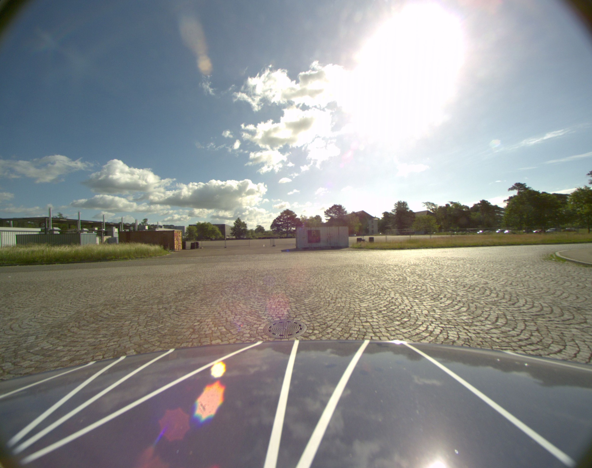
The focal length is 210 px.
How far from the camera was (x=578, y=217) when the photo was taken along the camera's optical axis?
44211mm

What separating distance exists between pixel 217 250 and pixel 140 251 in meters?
8.00

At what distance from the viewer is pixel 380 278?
302 inches

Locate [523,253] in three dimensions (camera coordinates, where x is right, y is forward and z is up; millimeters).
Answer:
(16908, 15547, -1316)

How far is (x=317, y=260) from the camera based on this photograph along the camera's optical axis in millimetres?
13778

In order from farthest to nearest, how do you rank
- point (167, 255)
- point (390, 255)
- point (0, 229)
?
point (0, 229), point (167, 255), point (390, 255)

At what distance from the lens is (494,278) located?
24.1 feet

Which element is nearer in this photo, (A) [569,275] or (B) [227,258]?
(A) [569,275]

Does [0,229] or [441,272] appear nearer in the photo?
[441,272]

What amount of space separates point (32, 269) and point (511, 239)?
46.2 meters

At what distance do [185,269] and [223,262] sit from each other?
313cm

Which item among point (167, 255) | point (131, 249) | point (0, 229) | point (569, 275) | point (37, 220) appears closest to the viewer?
point (569, 275)

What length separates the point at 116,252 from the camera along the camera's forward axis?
1800 cm

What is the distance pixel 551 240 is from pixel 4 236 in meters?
80.5

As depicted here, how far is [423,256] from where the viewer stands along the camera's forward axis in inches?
567

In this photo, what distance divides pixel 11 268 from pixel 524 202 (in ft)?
285

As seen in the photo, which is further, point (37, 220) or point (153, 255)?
point (37, 220)

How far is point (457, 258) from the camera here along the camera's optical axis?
13662mm

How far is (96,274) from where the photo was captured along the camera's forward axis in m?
10.5

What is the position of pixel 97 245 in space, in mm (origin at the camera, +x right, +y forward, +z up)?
(-20365, 21203, -921)

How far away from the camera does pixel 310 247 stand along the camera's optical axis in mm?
24291

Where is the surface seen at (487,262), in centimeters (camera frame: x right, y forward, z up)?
(1029, 1126, -143)

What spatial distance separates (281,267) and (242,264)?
9.74 feet
